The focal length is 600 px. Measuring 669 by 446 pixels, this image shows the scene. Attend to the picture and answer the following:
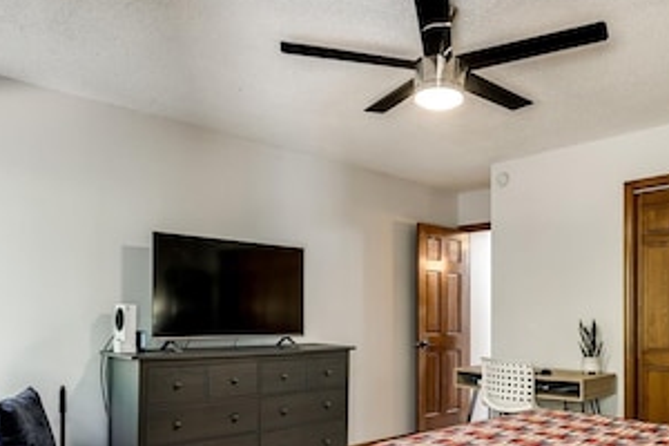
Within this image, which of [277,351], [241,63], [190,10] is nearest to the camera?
[190,10]

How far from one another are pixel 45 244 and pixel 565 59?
10.1 ft

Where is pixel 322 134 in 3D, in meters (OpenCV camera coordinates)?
(-0.07, -0.60, 4.54)

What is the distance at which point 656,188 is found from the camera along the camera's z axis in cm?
416

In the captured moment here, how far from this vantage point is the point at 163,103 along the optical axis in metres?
4.04

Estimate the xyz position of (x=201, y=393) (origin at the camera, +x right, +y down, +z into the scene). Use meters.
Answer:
(-0.80, 1.06, 3.62)

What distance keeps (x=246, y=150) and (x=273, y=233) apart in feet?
2.11

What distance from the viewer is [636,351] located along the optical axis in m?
4.09

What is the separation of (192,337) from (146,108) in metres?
1.51

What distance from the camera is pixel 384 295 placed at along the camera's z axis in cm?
547

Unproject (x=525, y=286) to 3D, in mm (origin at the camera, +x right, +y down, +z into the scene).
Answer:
(1582, 541, 4830)

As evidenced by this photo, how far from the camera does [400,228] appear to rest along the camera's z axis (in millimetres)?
5700

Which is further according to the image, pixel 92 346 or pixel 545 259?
pixel 545 259

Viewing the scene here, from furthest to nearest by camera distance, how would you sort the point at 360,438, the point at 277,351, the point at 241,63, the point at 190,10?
1. the point at 360,438
2. the point at 277,351
3. the point at 241,63
4. the point at 190,10

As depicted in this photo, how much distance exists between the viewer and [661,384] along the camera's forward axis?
12.9 feet

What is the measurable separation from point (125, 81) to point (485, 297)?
16.2 feet

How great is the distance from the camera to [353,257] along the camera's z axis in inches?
208

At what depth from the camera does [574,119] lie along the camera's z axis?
4080 millimetres

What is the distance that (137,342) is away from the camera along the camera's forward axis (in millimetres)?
3752

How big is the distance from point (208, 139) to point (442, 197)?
2642mm

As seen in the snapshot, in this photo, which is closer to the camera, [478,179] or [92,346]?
[92,346]

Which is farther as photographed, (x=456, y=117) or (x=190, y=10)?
(x=456, y=117)

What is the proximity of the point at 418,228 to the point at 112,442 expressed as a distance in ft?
10.5
